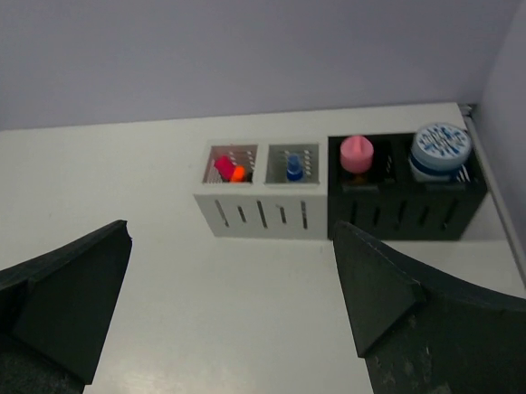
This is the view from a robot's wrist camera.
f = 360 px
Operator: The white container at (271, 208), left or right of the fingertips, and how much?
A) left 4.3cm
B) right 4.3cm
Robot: B
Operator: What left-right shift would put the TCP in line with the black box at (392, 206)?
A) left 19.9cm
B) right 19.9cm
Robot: B
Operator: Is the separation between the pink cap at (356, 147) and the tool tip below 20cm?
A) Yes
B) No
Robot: B
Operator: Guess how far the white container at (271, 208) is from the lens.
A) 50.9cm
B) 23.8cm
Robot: A
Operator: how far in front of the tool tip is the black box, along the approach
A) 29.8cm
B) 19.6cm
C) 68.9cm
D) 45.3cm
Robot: B
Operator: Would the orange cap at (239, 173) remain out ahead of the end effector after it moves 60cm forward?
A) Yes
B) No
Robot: B
